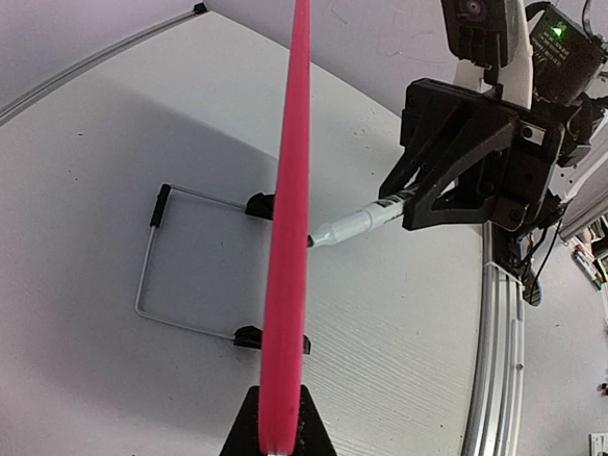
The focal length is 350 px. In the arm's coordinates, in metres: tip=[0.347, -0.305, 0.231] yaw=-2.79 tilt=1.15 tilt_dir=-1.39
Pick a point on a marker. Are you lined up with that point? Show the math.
Marker: pixel (384, 210)
Going straight down, the gripper lands at: (191, 432)
Offset right in the picture ≈ 0.040 m
Offset up in the picture ≈ 0.073 m
Picture right, in the arm's axes = (cos(yaw), sin(yaw)) = (cos(-2.79), sin(-2.79)) = (-0.939, -0.344)
Picture up, in the arm's axes = (-sin(yaw), cos(yaw)) = (0.344, -0.939)
Move = offset right × picture right + offset up × picture up = 0.040 × (-0.939, -0.344) + 0.073 × (0.344, -0.939) = (-0.012, -0.082) m
Goal = tip + move = (0.347, -0.305) + (-0.012, -0.082) = (0.335, -0.387) m
Length of the move = √((-0.012)² + (-0.082)²) = 0.083 m
Lined up (within 0.02 m)? 0.083 ≥ 0.02, so no
